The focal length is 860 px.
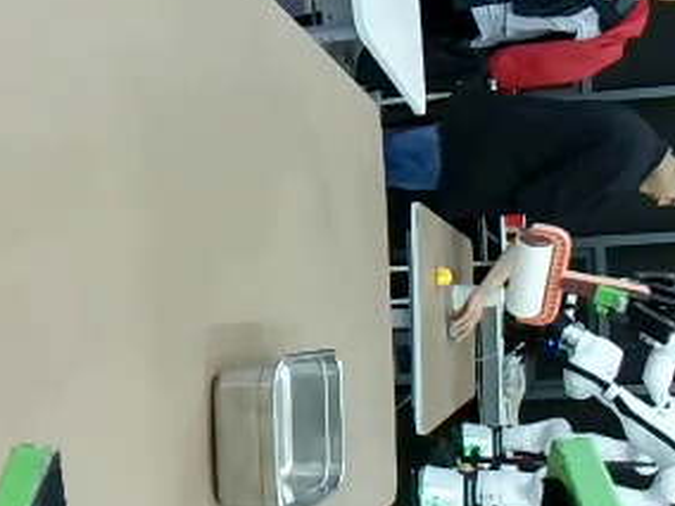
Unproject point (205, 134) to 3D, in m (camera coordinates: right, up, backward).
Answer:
(-0.101, 0.091, -0.653)

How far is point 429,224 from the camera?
2.308 meters

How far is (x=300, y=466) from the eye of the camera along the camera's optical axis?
76.9 cm

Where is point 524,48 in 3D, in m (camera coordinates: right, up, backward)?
(0.701, 0.757, -3.115)

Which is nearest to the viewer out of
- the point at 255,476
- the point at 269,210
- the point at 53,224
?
the point at 53,224

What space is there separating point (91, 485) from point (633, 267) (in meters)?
4.547

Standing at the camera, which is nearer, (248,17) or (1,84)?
(1,84)

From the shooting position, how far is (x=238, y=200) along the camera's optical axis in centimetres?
70.9

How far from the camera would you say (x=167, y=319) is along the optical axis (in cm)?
57.7

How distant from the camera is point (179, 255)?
0.599 meters

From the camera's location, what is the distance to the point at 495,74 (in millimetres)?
3199

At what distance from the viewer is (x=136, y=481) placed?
0.519 m

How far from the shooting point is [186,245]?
611mm

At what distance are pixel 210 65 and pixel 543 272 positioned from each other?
1.671 feet

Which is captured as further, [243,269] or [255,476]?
[243,269]

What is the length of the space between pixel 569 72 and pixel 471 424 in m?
1.348

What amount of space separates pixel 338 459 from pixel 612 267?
4.214 metres

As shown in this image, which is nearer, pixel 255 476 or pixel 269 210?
pixel 255 476

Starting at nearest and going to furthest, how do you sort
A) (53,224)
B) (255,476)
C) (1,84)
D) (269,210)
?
(1,84) → (53,224) → (255,476) → (269,210)

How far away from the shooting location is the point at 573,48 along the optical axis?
119.20 inches

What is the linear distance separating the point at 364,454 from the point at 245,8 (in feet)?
1.898

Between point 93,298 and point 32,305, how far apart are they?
0.061m

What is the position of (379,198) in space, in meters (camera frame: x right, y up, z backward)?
(0.060, 0.078, -1.232)
